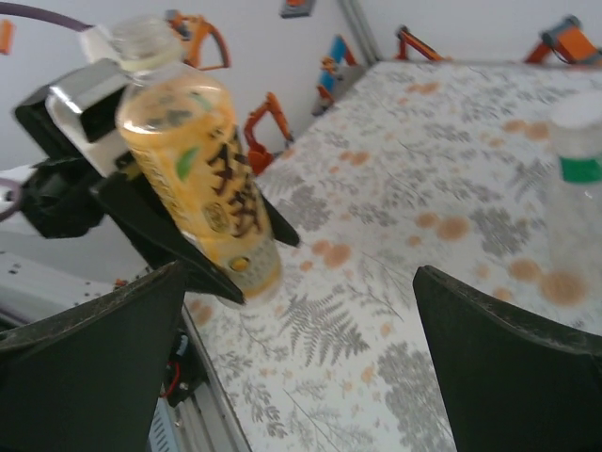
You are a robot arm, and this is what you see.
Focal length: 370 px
The spot at (x=562, y=319) to the slim bottle near (x=577, y=188), how far? Give it in cm. Around 15.2 centimetres, point to point.
The spot at (x=127, y=62) and the spot at (x=211, y=427): distance? Give it in cm. Looks like 48.1 centimetres.
Looking at this photo, is the spot at (x=144, y=428) farther from the camera than the slim bottle near (x=577, y=188)? Answer yes or no. no
please estimate depth for the spot at (x=258, y=55)
Give it in cm. Around 82.9 centimetres.
